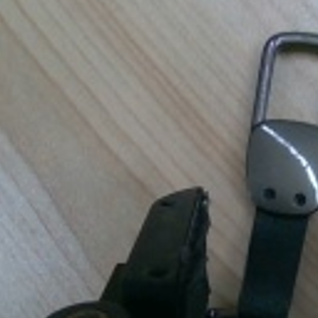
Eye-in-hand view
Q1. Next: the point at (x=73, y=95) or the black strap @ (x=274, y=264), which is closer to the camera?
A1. The black strap @ (x=274, y=264)

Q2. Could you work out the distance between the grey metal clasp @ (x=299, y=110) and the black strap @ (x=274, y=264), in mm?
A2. 38 mm

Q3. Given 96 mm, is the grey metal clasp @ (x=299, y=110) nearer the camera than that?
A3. No

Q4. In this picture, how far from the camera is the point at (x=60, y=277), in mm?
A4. 137 mm

